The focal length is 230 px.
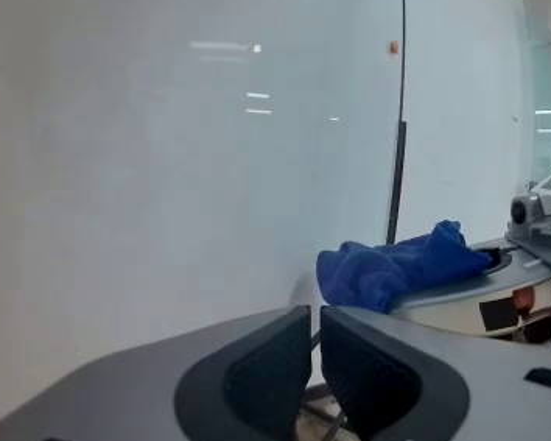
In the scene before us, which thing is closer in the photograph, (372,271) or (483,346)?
(483,346)

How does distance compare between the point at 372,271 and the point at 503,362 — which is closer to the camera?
the point at 503,362

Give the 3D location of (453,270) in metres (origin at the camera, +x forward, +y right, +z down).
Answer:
(0.123, 0.112, 0.036)

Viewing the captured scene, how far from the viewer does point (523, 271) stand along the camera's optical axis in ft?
0.323

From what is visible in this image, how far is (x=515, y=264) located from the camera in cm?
11.1

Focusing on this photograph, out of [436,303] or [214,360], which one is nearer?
[214,360]

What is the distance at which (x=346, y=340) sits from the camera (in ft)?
0.274

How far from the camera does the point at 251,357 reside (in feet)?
0.237

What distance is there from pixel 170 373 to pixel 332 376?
7.1cm

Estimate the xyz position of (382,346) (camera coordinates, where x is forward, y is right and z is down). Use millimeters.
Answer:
(67, 32, 42)

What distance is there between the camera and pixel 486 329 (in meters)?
0.097

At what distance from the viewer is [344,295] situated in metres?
0.156

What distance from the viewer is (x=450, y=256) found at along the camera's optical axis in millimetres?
125

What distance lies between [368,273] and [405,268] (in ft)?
0.084

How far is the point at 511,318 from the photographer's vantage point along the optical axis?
0.300 feet

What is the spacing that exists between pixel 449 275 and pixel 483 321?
36mm
